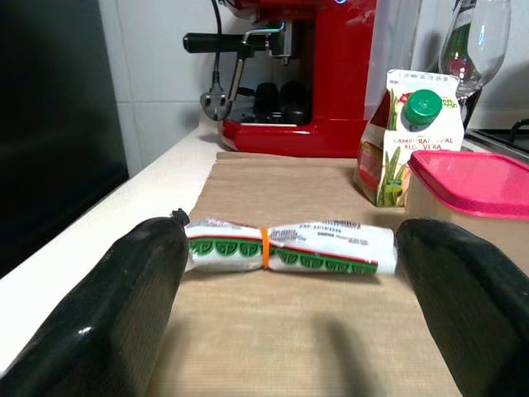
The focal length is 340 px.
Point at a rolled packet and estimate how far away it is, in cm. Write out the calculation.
Position in the image: (284, 247)
Edges: (291, 225), (291, 271)
Size in the image = 271 − 225 = 46 px
Actual size ≈ 2.5 cm
Depth = focal length × actual size ÷ size in the image = 340 × 2.5 ÷ 46 = 18.5 cm
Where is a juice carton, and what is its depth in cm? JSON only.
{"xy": [399, 137], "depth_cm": 26.8}
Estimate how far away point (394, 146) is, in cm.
26.8
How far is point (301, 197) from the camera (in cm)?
30.1
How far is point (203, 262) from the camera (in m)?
0.175
